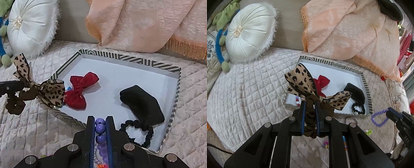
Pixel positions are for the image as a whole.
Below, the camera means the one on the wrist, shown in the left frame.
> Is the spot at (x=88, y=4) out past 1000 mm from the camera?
Nope.
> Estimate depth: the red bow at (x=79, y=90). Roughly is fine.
It's 343 mm away.
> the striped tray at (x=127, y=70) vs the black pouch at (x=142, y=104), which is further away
The striped tray lies farther out.
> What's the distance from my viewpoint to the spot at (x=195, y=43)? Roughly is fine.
Its depth is about 320 mm.
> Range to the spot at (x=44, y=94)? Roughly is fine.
I'd say 224 mm.
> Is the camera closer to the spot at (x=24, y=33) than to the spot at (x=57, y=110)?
Nope.
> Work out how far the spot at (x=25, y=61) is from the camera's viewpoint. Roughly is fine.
Maybe 242 mm.
